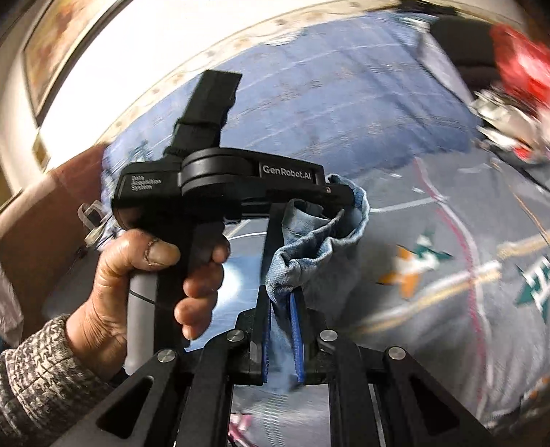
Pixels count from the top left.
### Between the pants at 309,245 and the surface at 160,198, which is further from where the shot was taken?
The pants at 309,245

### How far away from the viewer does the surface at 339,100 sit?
18 inches

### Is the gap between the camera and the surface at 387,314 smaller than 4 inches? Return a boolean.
False

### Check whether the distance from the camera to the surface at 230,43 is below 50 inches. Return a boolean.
True

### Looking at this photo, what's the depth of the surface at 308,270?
5 inches

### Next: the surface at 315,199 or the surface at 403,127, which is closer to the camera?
The surface at 315,199

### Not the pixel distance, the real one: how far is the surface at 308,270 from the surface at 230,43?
36 inches

